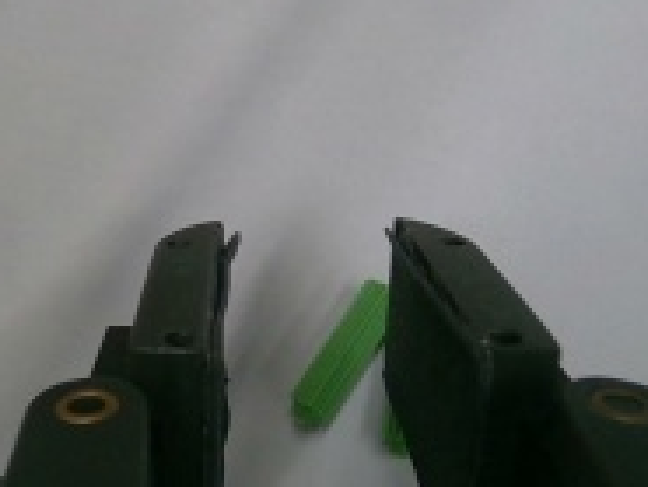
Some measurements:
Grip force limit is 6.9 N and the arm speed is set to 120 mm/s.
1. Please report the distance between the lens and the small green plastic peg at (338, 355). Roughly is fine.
124 millimetres
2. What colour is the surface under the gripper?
White or pale grey
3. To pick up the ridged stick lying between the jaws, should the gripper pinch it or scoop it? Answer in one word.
Pinch
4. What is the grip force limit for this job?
6.9 N
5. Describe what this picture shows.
Two dark gripper jaws are open above a pale surface, with a ridged green stick between them and another green piece partly hidden by the right jaw.
